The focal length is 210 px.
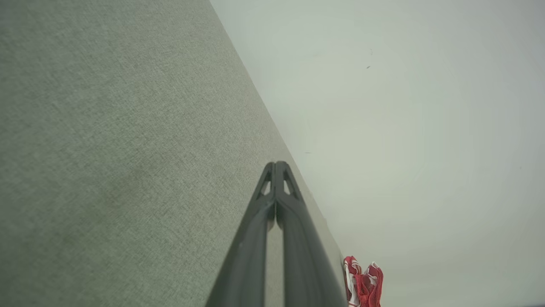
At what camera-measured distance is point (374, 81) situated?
56.5cm

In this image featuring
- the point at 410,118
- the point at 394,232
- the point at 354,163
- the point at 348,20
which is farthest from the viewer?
the point at 394,232

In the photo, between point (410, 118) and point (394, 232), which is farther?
point (394, 232)

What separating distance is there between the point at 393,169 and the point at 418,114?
0.188 meters

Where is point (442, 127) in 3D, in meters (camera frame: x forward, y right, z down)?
(0.596, 0.499, -0.105)

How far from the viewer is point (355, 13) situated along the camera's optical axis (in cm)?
49.6

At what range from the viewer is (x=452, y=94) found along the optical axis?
0.530 meters

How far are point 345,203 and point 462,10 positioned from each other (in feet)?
1.994

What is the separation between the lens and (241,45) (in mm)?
546

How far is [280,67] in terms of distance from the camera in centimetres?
56.6

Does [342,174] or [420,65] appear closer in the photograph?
[420,65]

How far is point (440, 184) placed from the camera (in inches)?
26.58

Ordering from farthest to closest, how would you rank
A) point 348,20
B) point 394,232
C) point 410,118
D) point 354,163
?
point 394,232 → point 354,163 → point 410,118 → point 348,20

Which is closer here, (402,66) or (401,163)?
(402,66)

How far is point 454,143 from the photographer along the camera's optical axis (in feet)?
1.937

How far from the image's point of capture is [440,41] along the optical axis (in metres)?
0.475

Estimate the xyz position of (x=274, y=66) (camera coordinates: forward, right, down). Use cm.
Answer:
(56.6, 0.8, -26.3)

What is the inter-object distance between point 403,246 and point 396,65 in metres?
0.643

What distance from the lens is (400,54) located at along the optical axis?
1.728ft

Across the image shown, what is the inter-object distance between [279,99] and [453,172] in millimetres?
589

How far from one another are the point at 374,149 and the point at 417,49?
28.8 centimetres

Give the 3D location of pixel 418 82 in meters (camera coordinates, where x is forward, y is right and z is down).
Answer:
(0.554, 0.399, -0.218)

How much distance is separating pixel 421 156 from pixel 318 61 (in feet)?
1.452
